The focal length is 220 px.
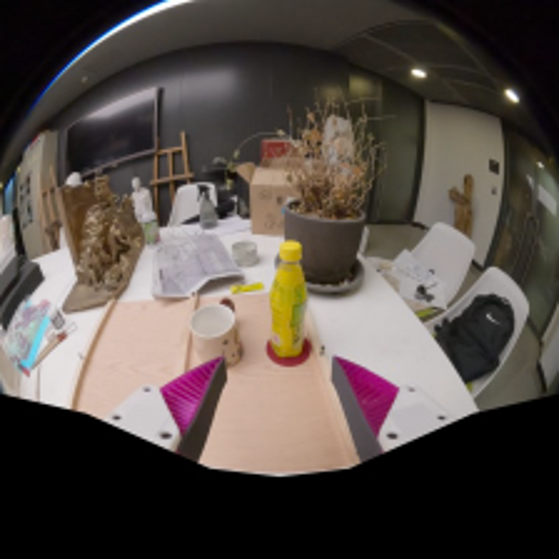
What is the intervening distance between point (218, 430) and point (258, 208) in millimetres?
778

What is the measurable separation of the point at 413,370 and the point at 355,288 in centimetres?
30.4

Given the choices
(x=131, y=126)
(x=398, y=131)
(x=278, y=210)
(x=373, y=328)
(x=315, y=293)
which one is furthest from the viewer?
(x=398, y=131)

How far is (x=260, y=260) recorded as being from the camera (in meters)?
0.732

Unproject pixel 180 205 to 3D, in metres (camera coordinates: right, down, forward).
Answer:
(-0.852, -0.627, 1.670)

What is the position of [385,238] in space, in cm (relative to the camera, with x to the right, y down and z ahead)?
(152.0, -58.2, 285.1)

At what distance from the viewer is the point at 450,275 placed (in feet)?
3.310

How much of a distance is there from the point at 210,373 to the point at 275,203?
0.781 meters

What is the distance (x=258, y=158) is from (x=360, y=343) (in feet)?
7.779

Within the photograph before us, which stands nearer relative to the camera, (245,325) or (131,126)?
(245,325)

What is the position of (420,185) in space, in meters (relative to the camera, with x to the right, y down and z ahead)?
(2.562, -1.693, 3.090)

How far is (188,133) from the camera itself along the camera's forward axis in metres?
1.846

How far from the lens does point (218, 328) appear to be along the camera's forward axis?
1.372 ft

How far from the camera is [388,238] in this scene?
113.30 inches

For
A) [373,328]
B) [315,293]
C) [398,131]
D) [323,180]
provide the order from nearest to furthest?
[373,328] → [323,180] → [315,293] → [398,131]

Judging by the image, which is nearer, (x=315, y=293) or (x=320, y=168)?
(x=320, y=168)

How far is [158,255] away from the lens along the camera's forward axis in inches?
28.47

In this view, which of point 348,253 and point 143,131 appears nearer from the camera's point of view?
point 348,253

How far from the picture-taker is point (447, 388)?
12.37 inches

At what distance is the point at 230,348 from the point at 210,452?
0.641ft

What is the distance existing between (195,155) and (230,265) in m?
2.051

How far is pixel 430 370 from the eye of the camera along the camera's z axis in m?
0.363

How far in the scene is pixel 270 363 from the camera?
0.403 meters
